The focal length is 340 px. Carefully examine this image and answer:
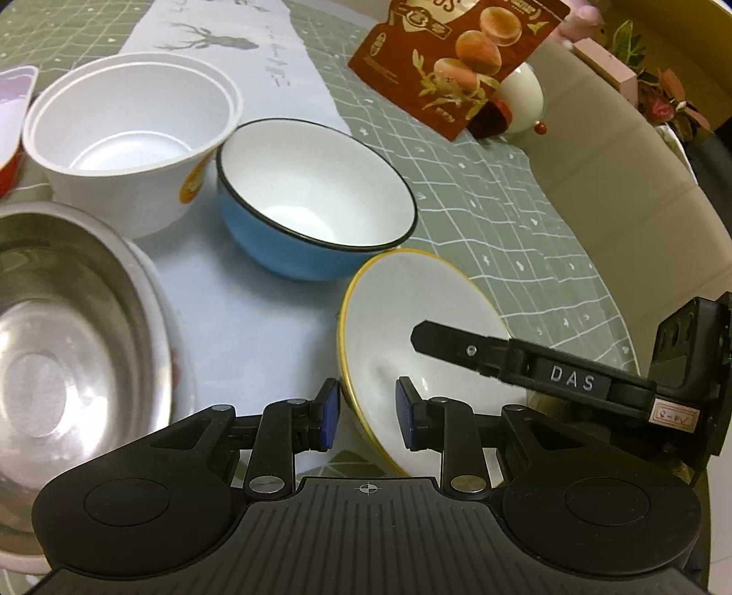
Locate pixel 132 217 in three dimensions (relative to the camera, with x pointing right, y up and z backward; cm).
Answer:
(-12.9, 4.7, -15.2)

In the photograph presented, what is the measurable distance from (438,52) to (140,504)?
2.042ft

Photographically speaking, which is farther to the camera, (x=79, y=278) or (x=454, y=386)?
(x=454, y=386)

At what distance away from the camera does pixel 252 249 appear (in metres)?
0.19

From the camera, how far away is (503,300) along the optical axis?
1.166 ft

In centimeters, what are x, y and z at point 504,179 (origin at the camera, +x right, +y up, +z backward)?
(25.7, 22.9, -57.0)

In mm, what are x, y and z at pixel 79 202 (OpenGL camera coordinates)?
(-142, 50, -120)

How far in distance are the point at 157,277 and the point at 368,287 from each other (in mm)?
109

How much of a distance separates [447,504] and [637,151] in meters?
0.80

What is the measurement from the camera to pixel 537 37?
1.253 feet

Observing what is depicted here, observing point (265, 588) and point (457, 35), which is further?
point (457, 35)

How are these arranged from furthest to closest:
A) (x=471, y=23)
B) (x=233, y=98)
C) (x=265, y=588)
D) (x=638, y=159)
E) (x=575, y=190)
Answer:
(x=575, y=190) > (x=638, y=159) > (x=471, y=23) > (x=233, y=98) > (x=265, y=588)

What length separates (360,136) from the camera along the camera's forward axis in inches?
14.98

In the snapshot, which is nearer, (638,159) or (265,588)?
(265,588)

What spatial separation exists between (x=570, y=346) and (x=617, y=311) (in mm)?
283

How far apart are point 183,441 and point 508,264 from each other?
412 millimetres

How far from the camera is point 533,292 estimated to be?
1.340ft

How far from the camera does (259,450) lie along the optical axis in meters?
0.07

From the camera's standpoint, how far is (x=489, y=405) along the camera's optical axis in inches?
7.95

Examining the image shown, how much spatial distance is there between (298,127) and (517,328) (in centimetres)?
29.0

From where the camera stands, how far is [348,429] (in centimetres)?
18.9

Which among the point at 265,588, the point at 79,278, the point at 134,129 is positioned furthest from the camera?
the point at 134,129

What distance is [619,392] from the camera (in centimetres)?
11.7
